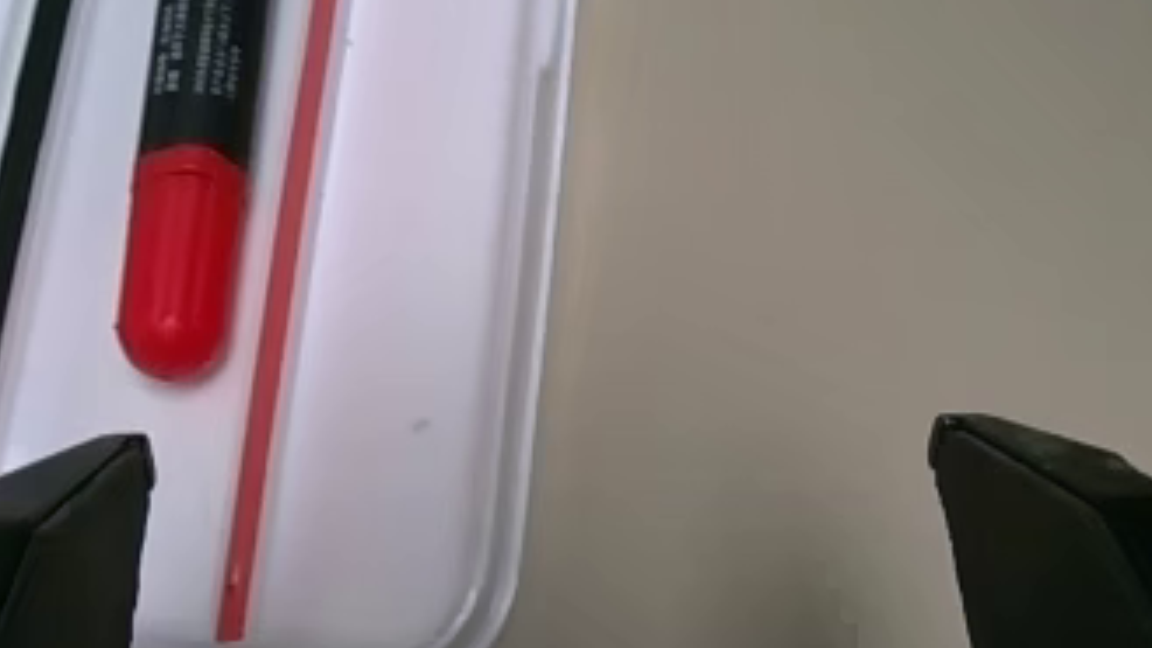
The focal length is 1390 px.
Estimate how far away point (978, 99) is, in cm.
20.0
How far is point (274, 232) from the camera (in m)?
0.211
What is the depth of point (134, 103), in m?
0.225
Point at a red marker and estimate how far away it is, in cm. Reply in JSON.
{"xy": [197, 138], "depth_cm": 21.0}
